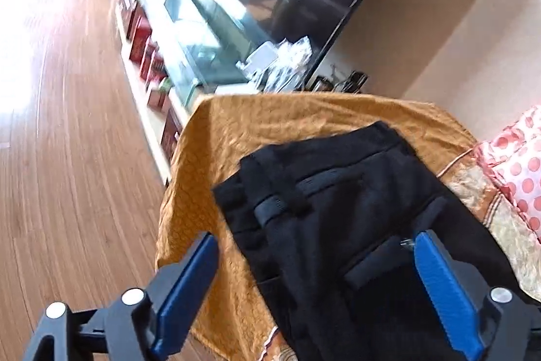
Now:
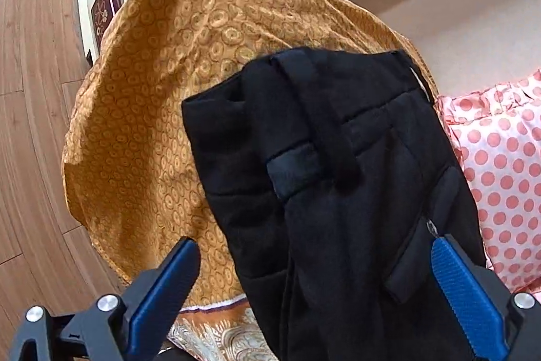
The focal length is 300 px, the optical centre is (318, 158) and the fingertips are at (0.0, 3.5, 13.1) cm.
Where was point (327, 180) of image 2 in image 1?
[288, 213]
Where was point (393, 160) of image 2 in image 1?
[358, 199]
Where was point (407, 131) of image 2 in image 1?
[376, 178]
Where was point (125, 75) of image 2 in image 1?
[191, 186]
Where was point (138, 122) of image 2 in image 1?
[207, 218]
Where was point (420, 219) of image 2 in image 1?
[391, 237]
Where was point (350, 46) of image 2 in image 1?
[345, 130]
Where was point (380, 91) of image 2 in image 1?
[349, 155]
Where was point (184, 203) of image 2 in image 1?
[240, 263]
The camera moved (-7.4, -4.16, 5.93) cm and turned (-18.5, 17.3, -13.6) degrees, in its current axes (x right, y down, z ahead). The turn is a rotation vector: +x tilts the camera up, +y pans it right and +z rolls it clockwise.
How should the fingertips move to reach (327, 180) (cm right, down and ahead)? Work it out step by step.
Same point in image 1: (288, 213)
Lens distortion: small
Corrected for the turn = (288, 213) rotated by (18.5, -17.3, 13.6) degrees = (189, 95)
Disparity in x = 189 − 327 = -138 px
Pixels from centre = 189 − 318 = -129 px
Depth = (focal length × move right − pixels from centre × move ahead) ÷ disparity = (300 × (-7.4) − (-129) × 5.93) ÷ (-138) = (-2220 − (-764.97)) ÷ (-138) = -1455.03 ÷ (-138) = 10.5 cm
Right of the camera = (x − centre x) × depth ÷ focal length = (327 − 318) × 10.5 ÷ 300 = 0.3 cm
Down from the camera = (y − centre y) × depth ÷ focal length = (180 − 158) × 10.5 ÷ 300 = 0.8 cm
From the fingertips = (right, down, depth) − fingertips = (0.3, 0.8, 10.5) − (0.0, 3.5, 13.1) = (0.3, -2.7, -2.6) cm
Would closing now pinch that exact spot? no
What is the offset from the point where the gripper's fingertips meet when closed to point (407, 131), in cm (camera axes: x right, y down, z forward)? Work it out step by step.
Same point in image 1: (376, 178)
Lens distortion: small
Corrected for the turn = (376, 178) rotated by (18.5, -17.3, 13.6) degrees = (290, 82)
Disparity in x = 290 − 407 = -117 px
Pixels from centre = 290 − 318 = -28 px
Depth = (focal length × move right − pixels from centre × move ahead) ÷ disparity = (300 × (-7.4) − (-28) × 5.93) ÷ (-117) = (-2220 − (-166.04)) ÷ (-117) = -2053.96 ÷ (-117) = 17.6 cm
Right of the camera = (x − centre x) × depth ÷ focal length = (407 − 318) × 17.6 ÷ 300 = 5.2 cm
Down from the camera = (y − centre y) × depth ÷ focal length = (131 − 158) × 17.6 ÷ 300 = -1.6 cm
From the fingertips = (right, down, depth) − fingertips = (5.2, -1.6, 17.6) − (0.0, 3.5, 13.1) = (5.2, -5.1, 4.5) cm
Would closing now pinch that exact spot? no
